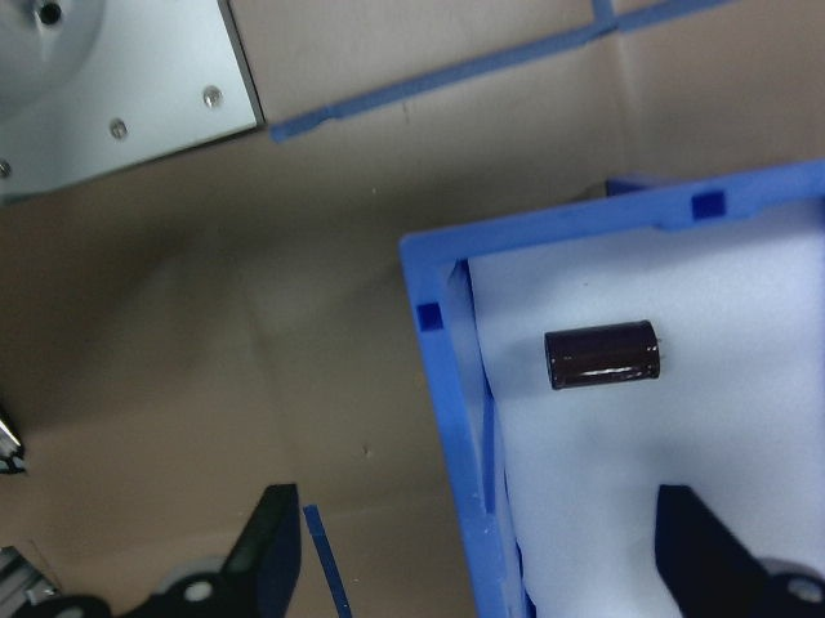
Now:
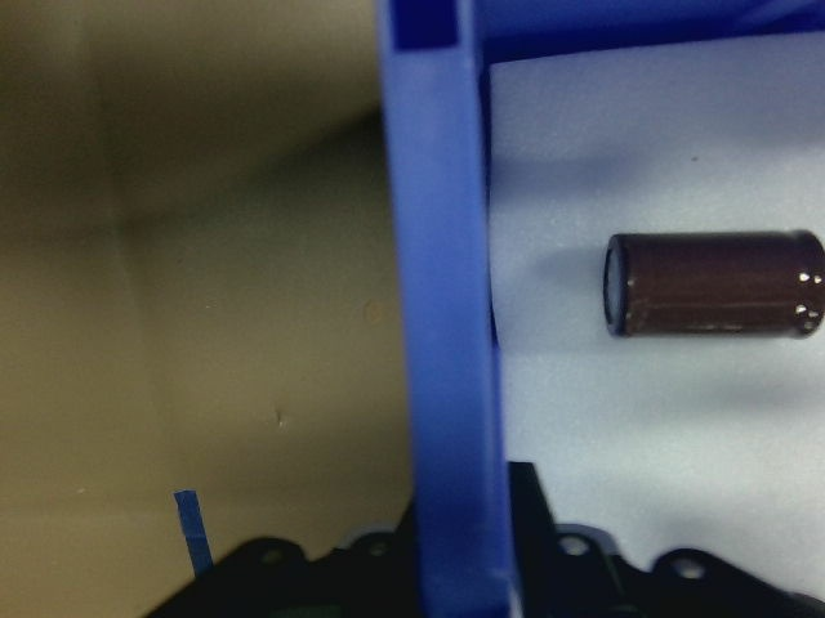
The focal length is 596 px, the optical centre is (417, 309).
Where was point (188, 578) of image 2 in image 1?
[316, 564]
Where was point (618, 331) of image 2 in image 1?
[553, 386]
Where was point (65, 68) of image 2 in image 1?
[214, 257]
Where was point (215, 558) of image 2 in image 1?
[333, 548]
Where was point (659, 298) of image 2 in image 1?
[571, 367]
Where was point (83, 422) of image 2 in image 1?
[240, 468]
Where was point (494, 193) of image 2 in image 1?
[478, 311]
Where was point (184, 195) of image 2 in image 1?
[293, 322]
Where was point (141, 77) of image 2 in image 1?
[261, 257]
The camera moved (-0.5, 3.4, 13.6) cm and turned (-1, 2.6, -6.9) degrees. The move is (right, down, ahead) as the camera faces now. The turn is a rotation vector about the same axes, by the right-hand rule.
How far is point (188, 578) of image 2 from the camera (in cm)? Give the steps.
Same point in image 1: (316, 564)
Lens distortion: small
Corrected for the turn = (316, 564) rotated by (1, -2.6, 6.9) degrees = (259, 539)
Disparity in x = 259 - 188 = 71 px
Pixels from centre = 259 - 417 = -158 px
Depth = (focal length · move right - pixels from centre · move ahead) / disparity = (596 · (-0.5) - (-158) · 13.6) / 71 = (-298 - (-2148.8)) / 71 = 1850.8 / 71 = 26.1 cm
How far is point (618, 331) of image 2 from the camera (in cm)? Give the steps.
Same point in image 1: (553, 386)
Lens distortion: small
Corrected for the turn = (553, 386) rotated by (1, -2.6, 6.9) degrees = (515, 389)
Disparity in x = 515 - 618 = -103 px
Pixels from centre = 515 - 417 = 98 px
Depth = (focal length · move right - pixels from centre · move ahead) / disparity = (596 · (-0.5) - 98 · 13.6) / (-103) = (-298 - 1332.8) / (-103) = -1630.8 / (-103) = 15.8 cm
